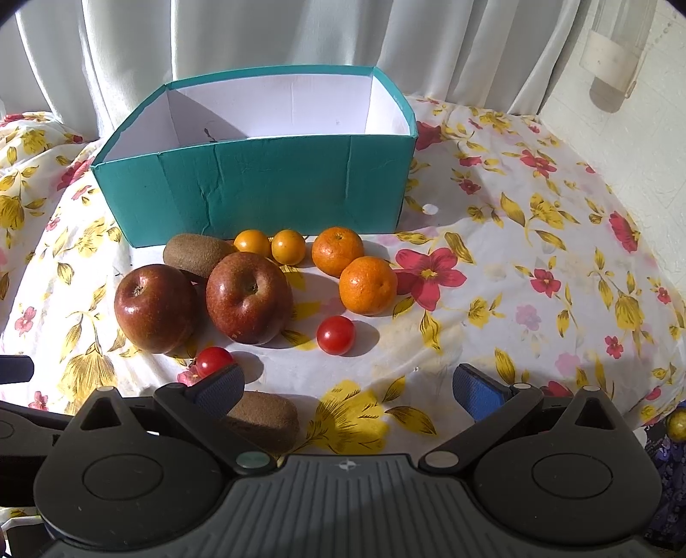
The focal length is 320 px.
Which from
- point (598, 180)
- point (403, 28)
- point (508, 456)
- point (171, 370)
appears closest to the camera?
point (508, 456)

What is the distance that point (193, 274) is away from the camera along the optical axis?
242 mm

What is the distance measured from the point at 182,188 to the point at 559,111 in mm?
718

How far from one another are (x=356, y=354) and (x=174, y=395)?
17.3 cm

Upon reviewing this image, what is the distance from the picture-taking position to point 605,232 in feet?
1.206

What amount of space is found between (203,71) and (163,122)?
0.152 m

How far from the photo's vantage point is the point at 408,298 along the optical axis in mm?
273

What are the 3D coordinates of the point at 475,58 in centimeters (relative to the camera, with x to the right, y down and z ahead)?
(24.0, -43.2, 44.7)

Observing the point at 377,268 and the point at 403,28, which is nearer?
the point at 377,268

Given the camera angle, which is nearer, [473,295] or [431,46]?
[473,295]

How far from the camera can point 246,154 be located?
0.725ft

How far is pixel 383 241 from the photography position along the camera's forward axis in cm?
31.1

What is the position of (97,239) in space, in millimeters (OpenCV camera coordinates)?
(-297, -59, 292)

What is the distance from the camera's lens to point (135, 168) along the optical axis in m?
0.208

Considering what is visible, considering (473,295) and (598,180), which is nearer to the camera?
(473,295)

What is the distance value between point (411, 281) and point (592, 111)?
553 millimetres

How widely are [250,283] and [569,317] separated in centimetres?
30.9

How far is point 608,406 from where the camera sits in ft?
0.206

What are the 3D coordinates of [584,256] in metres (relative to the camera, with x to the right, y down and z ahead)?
(0.310, -0.044, 0.332)

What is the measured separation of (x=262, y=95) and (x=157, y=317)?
0.323 metres

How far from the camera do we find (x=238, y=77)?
0.332 m

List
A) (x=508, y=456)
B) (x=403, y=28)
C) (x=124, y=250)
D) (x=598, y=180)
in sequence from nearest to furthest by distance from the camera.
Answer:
(x=508, y=456), (x=124, y=250), (x=403, y=28), (x=598, y=180)

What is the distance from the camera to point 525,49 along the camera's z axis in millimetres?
423
